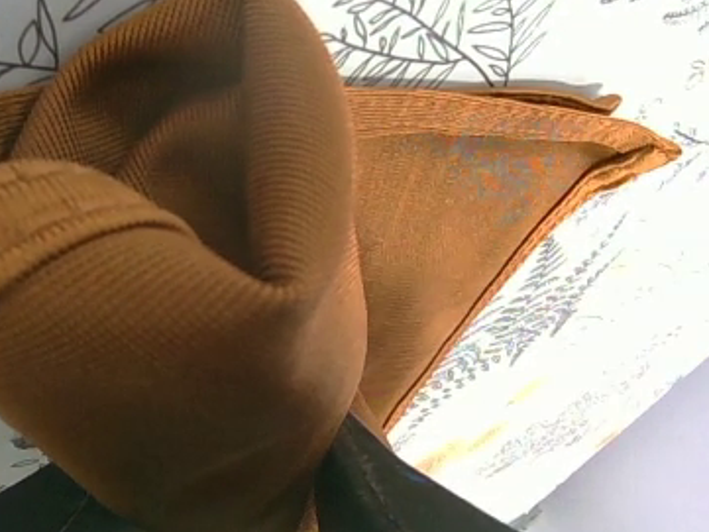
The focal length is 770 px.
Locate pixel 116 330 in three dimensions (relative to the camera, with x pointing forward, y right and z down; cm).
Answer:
(7.1, -2.3, 0.6)

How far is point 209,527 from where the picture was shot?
0.349 feet

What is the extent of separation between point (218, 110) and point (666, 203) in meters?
0.195

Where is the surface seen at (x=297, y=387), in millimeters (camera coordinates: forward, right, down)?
(95, -7, 15)

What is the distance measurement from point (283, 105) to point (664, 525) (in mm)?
707

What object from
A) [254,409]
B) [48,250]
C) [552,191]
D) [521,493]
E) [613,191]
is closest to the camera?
[48,250]

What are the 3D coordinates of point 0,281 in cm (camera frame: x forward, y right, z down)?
(6.4, -3.1, 0.1)

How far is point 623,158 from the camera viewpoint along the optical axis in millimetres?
191

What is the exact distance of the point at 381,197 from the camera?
14.1cm

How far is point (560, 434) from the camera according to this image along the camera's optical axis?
1.561 feet

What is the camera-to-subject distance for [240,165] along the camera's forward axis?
9.4 centimetres

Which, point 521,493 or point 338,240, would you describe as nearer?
point 338,240

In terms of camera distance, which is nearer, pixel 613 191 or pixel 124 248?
pixel 124 248

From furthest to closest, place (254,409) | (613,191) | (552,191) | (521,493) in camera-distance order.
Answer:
(521,493)
(613,191)
(552,191)
(254,409)

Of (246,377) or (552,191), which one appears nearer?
(246,377)

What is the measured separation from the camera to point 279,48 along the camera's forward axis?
3.54 inches

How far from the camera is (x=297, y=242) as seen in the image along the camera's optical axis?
86 millimetres

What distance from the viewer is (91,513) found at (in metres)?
0.084

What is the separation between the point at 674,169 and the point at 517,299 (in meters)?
0.056

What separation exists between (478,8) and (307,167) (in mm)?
48

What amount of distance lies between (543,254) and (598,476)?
57.3cm

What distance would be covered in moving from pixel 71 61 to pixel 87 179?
0.017 meters

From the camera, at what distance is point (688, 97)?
0.199 metres
